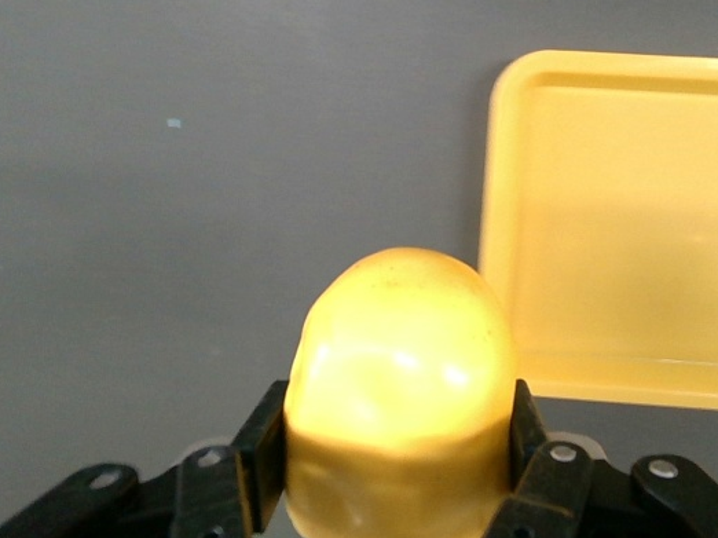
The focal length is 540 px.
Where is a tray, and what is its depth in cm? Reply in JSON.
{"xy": [676, 240], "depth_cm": 40.6}
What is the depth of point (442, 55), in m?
0.391
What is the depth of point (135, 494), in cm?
10.9
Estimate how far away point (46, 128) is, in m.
0.428
